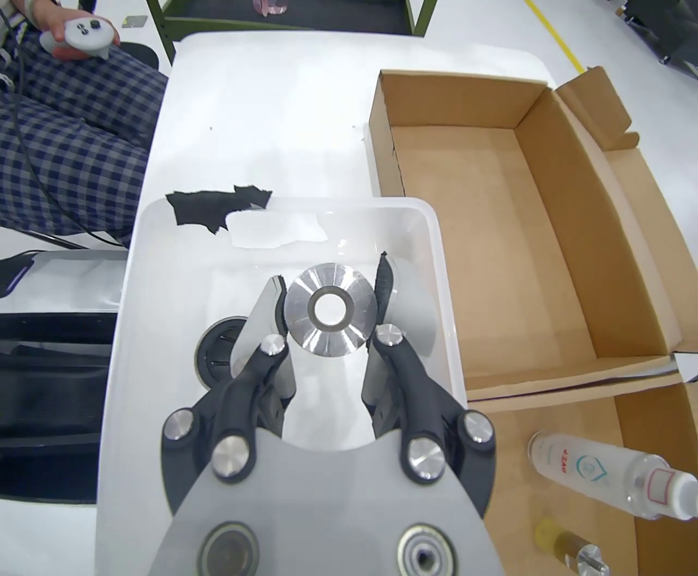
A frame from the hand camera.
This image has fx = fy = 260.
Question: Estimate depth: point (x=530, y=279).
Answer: 26.9 cm

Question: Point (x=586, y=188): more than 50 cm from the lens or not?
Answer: no

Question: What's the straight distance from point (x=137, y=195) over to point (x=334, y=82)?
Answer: 32.6 cm

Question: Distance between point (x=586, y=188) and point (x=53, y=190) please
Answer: 66.1 cm

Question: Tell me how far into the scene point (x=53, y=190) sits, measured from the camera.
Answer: 33.8 cm

